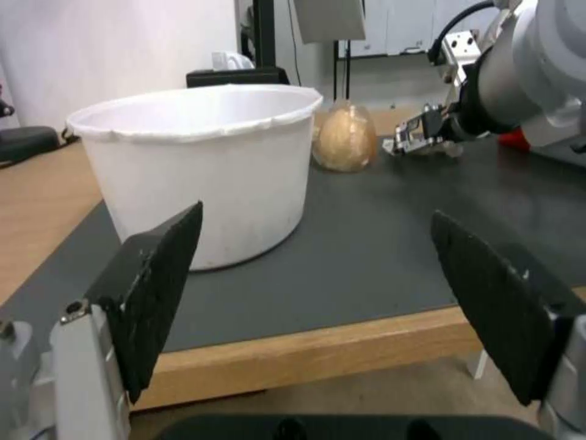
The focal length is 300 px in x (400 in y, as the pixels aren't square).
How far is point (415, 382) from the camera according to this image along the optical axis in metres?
1.110

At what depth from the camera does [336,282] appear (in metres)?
0.223

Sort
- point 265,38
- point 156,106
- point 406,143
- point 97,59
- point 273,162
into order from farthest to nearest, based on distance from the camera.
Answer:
point 265,38 > point 97,59 > point 406,143 > point 156,106 > point 273,162

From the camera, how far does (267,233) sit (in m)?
0.246

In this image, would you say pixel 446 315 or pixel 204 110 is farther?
pixel 204 110

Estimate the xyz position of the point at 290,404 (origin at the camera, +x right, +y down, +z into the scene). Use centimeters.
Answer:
(-0.7, 49.5, 106.7)

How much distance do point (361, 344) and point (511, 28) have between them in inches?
9.00

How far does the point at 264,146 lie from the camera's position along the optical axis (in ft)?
0.687

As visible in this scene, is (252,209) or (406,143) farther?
(406,143)

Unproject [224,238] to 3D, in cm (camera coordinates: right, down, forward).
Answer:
(-5.2, 1.0, 22.6)

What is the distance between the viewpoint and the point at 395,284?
0.714 feet

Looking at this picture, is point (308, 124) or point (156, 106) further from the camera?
point (156, 106)

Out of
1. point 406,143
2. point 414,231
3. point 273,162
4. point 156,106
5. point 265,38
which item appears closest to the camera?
point 273,162

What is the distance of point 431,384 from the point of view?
1.103 m

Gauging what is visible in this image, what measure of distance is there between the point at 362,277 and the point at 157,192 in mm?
155

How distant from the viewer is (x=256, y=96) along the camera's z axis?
0.371 meters

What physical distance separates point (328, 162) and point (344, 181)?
1.56 inches

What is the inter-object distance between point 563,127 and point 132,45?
31.25 inches

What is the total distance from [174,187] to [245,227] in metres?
0.056

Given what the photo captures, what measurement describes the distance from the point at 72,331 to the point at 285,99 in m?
0.308

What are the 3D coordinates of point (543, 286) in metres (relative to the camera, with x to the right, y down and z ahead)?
(0.067, 0.013, 0.079)

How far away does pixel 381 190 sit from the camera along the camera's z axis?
35.0 centimetres

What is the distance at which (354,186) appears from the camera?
36.3 cm
